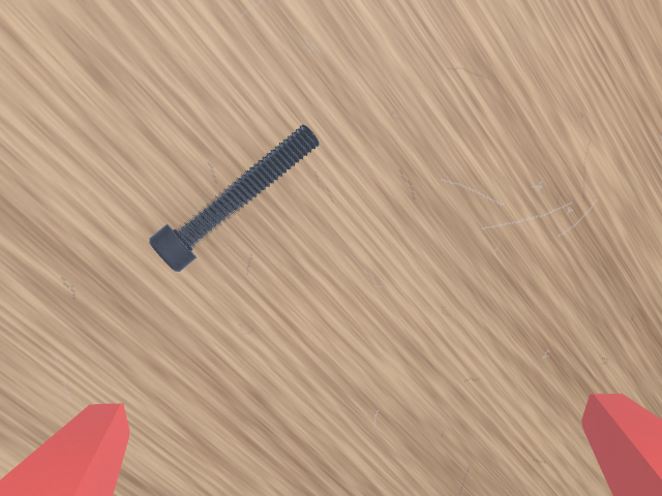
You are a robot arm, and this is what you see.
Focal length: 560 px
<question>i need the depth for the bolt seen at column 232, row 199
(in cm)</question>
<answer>About 15.6 cm</answer>
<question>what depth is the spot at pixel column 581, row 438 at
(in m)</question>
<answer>About 0.231 m</answer>
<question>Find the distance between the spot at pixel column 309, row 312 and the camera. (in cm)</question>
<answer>About 17.9 cm</answer>
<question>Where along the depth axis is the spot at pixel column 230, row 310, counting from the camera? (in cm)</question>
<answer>About 17.0 cm</answer>
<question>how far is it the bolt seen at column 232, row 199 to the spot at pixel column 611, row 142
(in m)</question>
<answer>About 0.144 m</answer>
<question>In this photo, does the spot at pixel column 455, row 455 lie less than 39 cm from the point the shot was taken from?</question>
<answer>Yep</answer>
